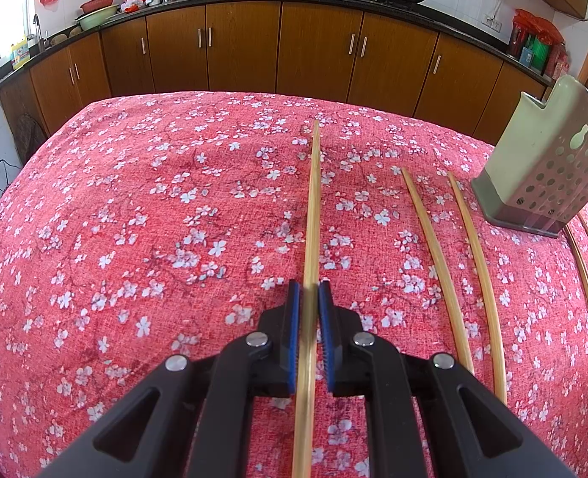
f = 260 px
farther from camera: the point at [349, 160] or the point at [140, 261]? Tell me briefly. The point at [349, 160] is deeper.
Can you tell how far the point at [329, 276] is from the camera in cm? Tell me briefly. Depth: 13.9 centimeters.
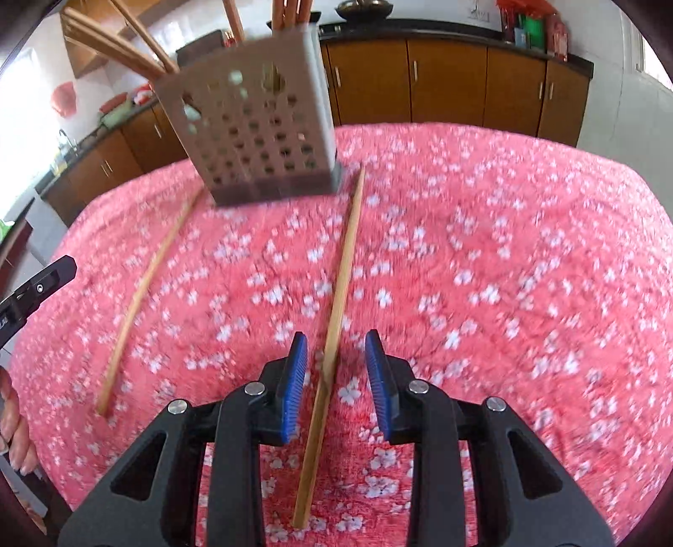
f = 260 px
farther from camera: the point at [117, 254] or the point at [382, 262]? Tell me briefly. The point at [117, 254] is deeper.
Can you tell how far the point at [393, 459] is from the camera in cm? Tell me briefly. Depth: 9.5 centimeters.
